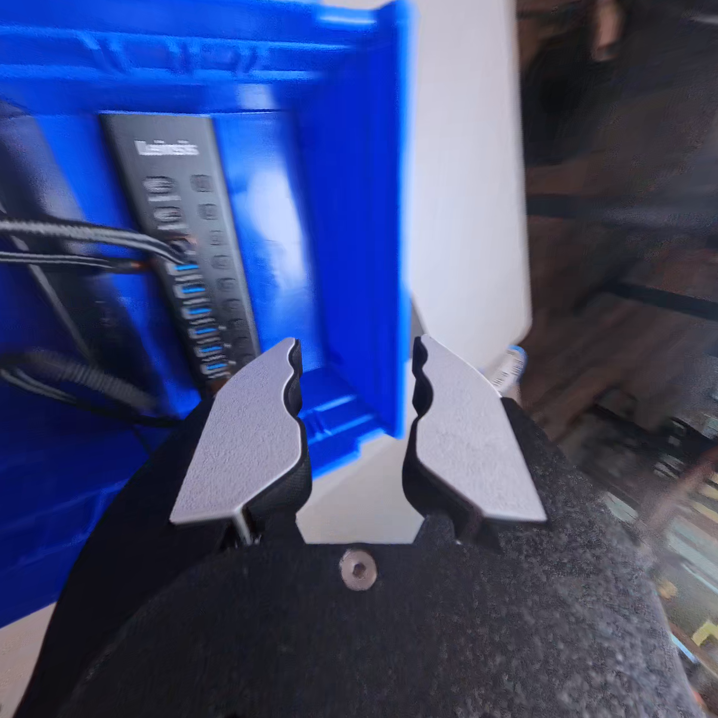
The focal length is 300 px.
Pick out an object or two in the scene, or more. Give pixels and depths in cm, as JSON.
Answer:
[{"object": "black USB hub", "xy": [196, 224], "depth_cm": 16.8}, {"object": "blue bin", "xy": [349, 194], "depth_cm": 16.6}]

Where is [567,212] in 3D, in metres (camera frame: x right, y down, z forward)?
(0.239, -0.169, 0.346)

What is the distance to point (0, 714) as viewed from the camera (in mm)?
289

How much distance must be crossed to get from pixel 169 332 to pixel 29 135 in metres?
0.112

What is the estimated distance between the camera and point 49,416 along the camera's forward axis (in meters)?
0.198

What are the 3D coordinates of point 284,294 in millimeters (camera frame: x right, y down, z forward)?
(-57, -50, 232)

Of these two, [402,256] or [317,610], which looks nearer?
[317,610]

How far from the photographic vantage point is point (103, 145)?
0.154 metres

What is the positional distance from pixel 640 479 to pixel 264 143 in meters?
3.741

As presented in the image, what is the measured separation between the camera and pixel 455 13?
196 mm

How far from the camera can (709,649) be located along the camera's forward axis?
378.0 centimetres

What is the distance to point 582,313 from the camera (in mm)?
1847

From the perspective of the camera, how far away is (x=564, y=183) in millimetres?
1243

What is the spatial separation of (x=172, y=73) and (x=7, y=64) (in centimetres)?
4.9

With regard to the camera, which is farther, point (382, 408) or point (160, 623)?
point (382, 408)

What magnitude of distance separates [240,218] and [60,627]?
202 millimetres

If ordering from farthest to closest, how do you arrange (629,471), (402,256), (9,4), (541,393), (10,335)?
(629,471) → (541,393) → (10,335) → (402,256) → (9,4)

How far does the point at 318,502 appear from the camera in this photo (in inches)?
16.32
